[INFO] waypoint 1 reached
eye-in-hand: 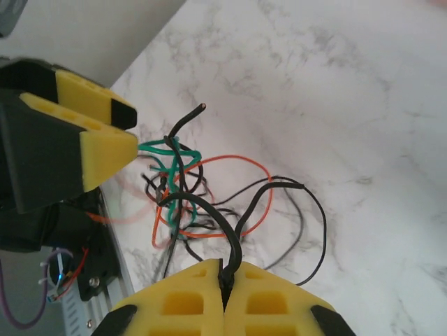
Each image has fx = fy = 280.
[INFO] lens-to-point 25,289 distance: 17.7 inches
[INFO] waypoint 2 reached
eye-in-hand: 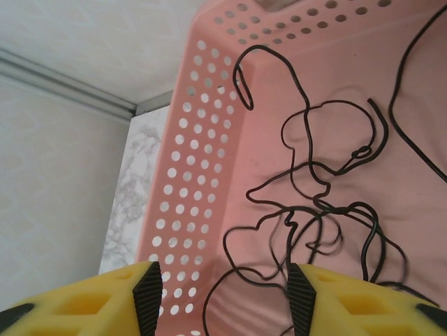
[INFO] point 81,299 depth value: 2.8 inches
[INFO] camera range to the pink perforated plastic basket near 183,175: 9.7 inches
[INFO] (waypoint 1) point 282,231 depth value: 10.3 inches
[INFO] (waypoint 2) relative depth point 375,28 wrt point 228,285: -2.2 inches
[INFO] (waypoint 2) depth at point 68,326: 2.3 inches
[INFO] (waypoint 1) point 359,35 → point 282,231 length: 8.7 inches
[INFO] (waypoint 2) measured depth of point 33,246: 18.0 inches
